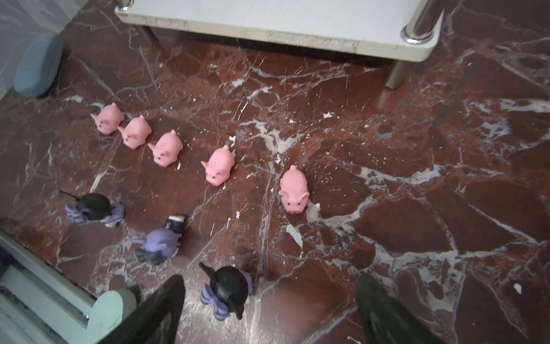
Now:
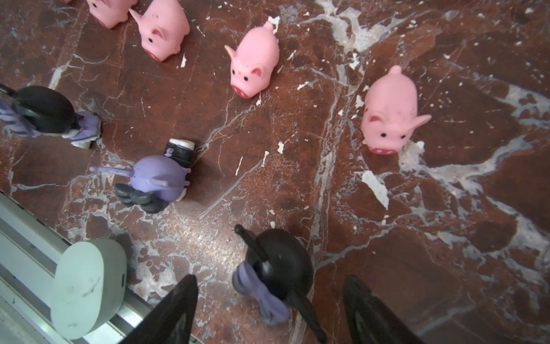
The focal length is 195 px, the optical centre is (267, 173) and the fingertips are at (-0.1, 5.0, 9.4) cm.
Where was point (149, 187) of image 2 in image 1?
[155, 248]
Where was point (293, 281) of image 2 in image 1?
[234, 295]
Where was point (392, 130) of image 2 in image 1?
[292, 201]
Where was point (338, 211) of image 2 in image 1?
[273, 252]
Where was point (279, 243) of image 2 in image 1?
[226, 273]
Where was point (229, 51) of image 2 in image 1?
[203, 163]
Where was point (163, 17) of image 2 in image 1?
[167, 146]
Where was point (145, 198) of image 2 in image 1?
[153, 255]
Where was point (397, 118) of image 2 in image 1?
[293, 194]
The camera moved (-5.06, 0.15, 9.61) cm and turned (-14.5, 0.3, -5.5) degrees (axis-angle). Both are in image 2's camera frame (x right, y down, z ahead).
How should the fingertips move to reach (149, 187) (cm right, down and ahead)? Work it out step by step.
Match in image 1: (155, 248)
Lens distortion: small
Without the rotation = (155, 248) rotated by (14.5, -0.3, 5.5) degrees = (156, 185)
Shift in x = 156 - 149 = 7 px, too small to triangulate
Estimated depth ≈ 12.5 cm
Right of the camera = (x - centre x) × depth / focal length = (149 - 267) × 12.5 / 195 = -7.6 cm
Down from the camera = (y - centre y) × depth / focal length = (187 - 173) × 12.5 / 195 = 0.9 cm
From the fingertips = (right, down, depth) - fingertips = (-7.6, 0.9, 12.5) - (-0.1, 5.0, 9.4) = (-7.5, -4.1, 3.1) cm
Would the fingertips close on that exact spot? no
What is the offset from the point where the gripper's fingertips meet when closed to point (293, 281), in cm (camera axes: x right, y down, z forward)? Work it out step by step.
Match in image 1: (234, 295)
Lens distortion: small
Without the rotation = (234, 295) rotated by (14.5, -0.3, 5.5) degrees = (229, 232)
Shift in x = 229 - 293 = -64 px
Pixels from centre = 229 - 267 = -38 px
Depth = (focal length × move right - pixels from centre × move ahead) / shift = (195 × (-5.06) - (-38) × 9.61) / (-64) = (-986.7 - (-365.18)) / (-64) = -621.52 / (-64) = 9.7 cm
Right of the camera ≈ 1.3 cm
Down from the camera ≈ 5.1 cm
From the fingertips = (right, down, depth) - fingertips = (1.3, 5.1, 9.7) - (-0.1, 5.0, 9.4) = (1.4, 0.1, 0.3) cm
Would the fingertips close on that exact spot? yes
